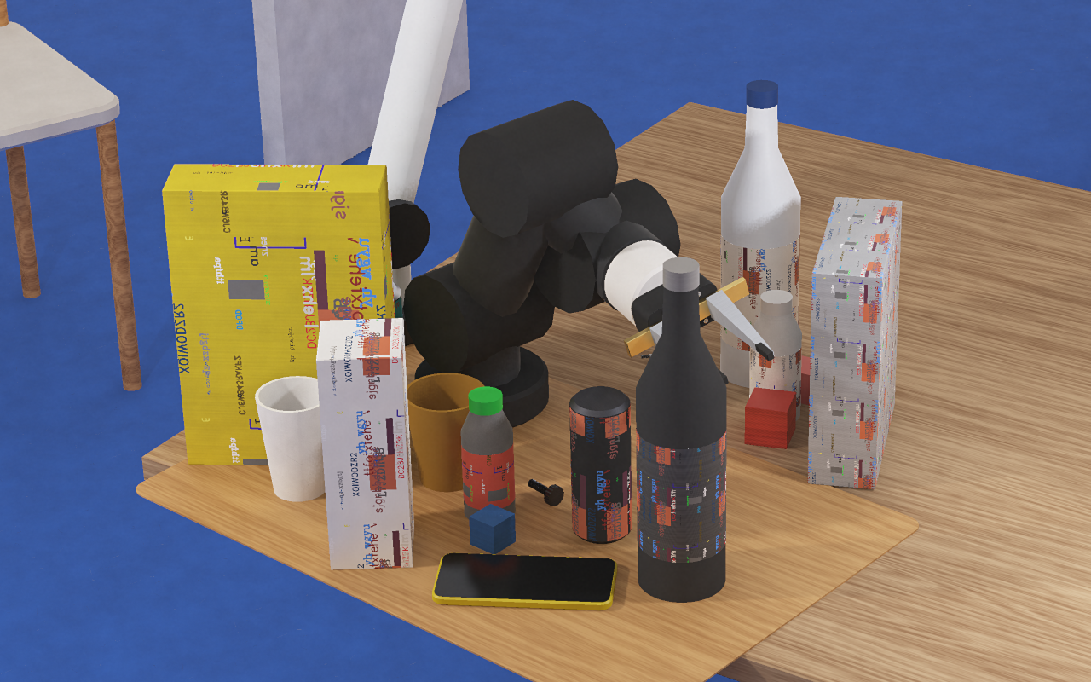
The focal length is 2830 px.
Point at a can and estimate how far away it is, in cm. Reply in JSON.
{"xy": [601, 465], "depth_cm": 245.8}
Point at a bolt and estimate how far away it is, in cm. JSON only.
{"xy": [549, 493], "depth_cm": 254.9}
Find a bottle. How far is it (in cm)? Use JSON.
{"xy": [783, 344], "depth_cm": 264.5}
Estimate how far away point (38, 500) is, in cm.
394.0
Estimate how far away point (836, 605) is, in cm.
240.4
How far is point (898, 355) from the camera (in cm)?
280.7
